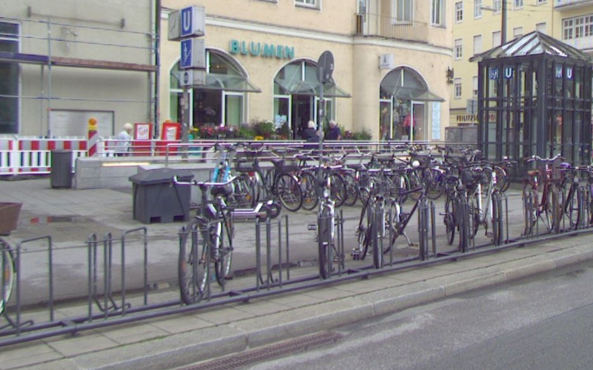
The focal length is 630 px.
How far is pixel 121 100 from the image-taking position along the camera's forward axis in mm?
20093

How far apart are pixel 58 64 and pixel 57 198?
6804 millimetres

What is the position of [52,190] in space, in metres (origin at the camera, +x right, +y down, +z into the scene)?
(-5.34, 0.09, 14.76)

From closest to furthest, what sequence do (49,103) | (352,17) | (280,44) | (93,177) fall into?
(93,177)
(49,103)
(280,44)
(352,17)

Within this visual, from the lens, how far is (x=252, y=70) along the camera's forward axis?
22583 mm

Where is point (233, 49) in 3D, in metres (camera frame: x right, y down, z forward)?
(-2.12, -4.51, 21.94)

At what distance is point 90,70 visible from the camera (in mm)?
19529

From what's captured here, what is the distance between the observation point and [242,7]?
72.8ft

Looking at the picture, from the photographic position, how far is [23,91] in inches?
731

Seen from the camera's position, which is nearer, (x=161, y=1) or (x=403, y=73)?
(x=161, y=1)

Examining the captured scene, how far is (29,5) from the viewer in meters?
18.4

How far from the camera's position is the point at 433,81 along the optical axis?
26.9 m

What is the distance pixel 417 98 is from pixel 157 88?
11.9 metres

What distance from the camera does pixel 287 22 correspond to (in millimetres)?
23255

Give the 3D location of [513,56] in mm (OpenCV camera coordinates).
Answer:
(5819, -3310, 16251)

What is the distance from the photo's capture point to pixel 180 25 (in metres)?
16.7

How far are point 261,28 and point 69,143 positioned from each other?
26.1 feet

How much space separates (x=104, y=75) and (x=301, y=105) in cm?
1054

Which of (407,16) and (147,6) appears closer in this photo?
(147,6)

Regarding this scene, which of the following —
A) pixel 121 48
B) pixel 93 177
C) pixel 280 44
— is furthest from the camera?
pixel 280 44

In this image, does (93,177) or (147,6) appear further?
(147,6)

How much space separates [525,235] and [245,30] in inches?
627

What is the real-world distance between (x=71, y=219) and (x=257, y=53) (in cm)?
1328
